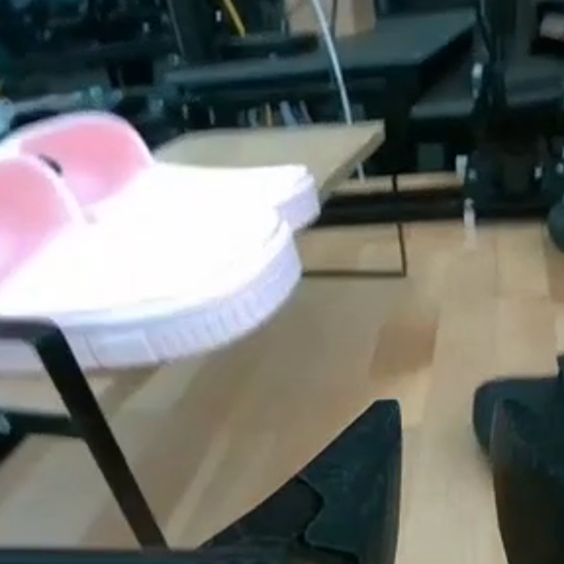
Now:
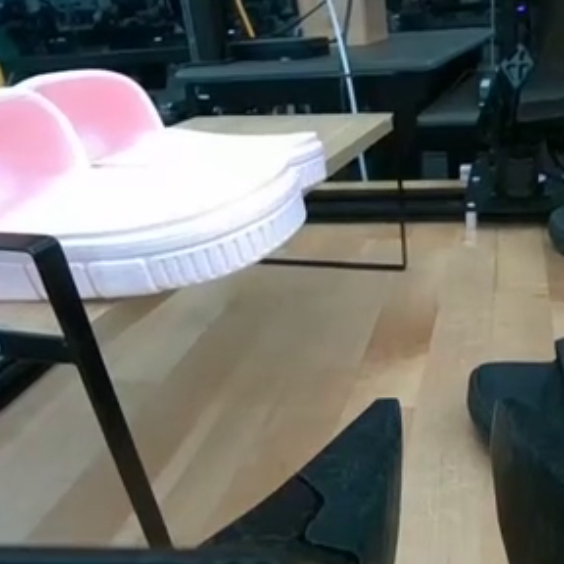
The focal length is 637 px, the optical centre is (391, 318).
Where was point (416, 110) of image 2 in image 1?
[409, 103]
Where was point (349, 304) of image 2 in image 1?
[351, 316]
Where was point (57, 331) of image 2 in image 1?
[63, 410]
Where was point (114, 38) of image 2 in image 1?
[102, 32]
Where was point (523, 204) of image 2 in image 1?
[521, 200]
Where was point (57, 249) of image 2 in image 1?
[60, 339]
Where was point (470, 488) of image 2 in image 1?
[478, 512]
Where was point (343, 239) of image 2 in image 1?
[342, 245]
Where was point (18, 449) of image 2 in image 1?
[35, 488]
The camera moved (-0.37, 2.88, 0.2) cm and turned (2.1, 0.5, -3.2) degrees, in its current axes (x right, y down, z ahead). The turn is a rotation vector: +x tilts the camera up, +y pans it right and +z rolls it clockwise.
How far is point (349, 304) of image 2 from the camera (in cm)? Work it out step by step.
Match in image 1: (351, 316)
Lens distortion: small
With the camera's turn undone = (351, 316) rotated by (-2.1, -0.5, 3.2) degrees = (345, 337)
Shift in y = 337 − 304 = 33 px
Pixels from centre = 337 − 318 = 19 px
Depth = (focal length × move down − pixels from centre × move ahead) / shift = (637 × 2.88 − 19 × 0.2) / 33 = (1834.56 − 3.8) / 33 = 1830.76 / 33 = 55.5 cm
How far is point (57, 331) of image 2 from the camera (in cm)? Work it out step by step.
Match in image 1: (63, 410)
Lens distortion: small
With the camera's turn undone = (63, 410) rotated by (-2.1, -0.5, 3.2) degrees = (49, 416)
Shift in y = 416 − 331 = 85 px
Pixels from centre = 416 − 318 = 98 px
Depth = (focal length × move down − pixels from centre × move ahead) / shift = (637 × 2.88 − 98 × 0.2) / 85 = (1834.56 − 19.6) / 85 = 1814.96 / 85 = 21.4 cm
